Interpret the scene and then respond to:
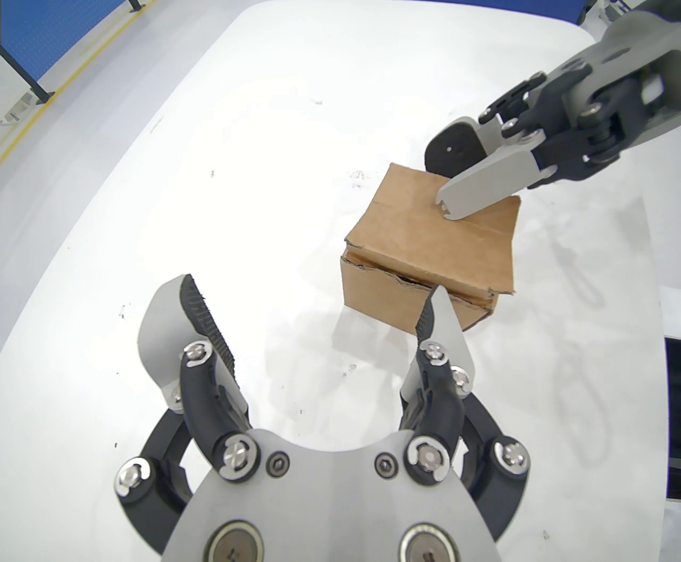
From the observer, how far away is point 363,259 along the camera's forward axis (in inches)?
5.77

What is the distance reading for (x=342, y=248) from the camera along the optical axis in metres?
0.235

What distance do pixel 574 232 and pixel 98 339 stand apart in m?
0.448

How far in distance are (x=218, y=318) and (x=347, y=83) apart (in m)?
0.335

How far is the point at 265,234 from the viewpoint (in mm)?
250

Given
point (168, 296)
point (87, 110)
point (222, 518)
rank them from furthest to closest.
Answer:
1. point (87, 110)
2. point (168, 296)
3. point (222, 518)

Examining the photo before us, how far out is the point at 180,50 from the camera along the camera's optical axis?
5.442 ft

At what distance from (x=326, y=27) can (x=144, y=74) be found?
201.2 centimetres

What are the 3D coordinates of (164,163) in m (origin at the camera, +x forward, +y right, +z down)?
(0.304, -0.207, -0.153)

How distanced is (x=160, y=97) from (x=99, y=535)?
2.064m

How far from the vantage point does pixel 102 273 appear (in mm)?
253

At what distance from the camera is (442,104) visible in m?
0.293

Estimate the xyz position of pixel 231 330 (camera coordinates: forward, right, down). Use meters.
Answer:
(0.217, -0.086, 0.037)

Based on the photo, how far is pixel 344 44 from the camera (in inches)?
14.20

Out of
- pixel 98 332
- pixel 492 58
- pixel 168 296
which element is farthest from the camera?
pixel 492 58

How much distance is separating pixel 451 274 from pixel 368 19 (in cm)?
49.3

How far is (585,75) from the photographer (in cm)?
9.5

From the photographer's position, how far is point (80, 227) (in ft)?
0.924

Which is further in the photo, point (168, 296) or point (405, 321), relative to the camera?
point (405, 321)

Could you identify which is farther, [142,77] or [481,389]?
[142,77]

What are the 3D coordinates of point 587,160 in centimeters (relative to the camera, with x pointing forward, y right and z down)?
(10.8, 11.9, -5.9)

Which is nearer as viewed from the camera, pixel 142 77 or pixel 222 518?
pixel 222 518

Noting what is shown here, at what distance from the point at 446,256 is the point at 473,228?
28 mm
